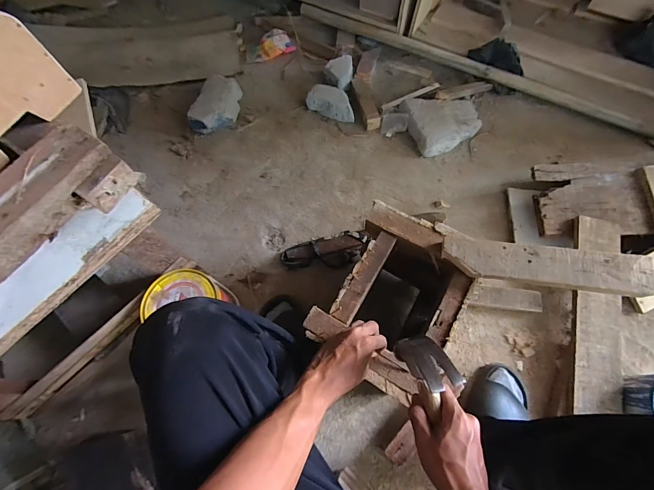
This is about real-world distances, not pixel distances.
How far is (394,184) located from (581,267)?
1.710 feet

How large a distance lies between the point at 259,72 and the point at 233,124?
23.5 cm

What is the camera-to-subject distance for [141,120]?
97.9 cm

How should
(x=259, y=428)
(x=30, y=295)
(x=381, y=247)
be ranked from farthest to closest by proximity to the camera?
(x=381, y=247)
(x=30, y=295)
(x=259, y=428)

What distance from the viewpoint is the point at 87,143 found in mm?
338

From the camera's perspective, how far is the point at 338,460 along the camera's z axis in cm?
65.9

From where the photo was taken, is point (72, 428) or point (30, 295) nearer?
point (30, 295)

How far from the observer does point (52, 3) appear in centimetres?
114.6

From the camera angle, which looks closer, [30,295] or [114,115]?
[30,295]

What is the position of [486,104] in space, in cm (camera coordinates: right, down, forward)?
(51.6, -45.6, 105.3)

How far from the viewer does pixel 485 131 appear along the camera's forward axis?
1.003 meters

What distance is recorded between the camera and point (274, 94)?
108.2cm

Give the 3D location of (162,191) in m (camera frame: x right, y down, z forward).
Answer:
(-0.460, -0.148, 0.908)

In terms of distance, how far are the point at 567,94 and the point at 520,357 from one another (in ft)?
2.664

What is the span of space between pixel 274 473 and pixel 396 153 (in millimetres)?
883

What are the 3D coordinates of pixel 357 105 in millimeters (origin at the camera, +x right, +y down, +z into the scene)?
(96, -440, 1022)

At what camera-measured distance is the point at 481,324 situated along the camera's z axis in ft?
2.513

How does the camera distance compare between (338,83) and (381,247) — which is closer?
(381,247)

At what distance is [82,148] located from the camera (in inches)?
13.16

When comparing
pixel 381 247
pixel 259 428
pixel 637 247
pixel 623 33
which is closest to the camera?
pixel 259 428

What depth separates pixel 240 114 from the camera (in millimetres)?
1036

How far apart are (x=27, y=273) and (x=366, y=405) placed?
0.634 meters

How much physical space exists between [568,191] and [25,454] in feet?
4.405
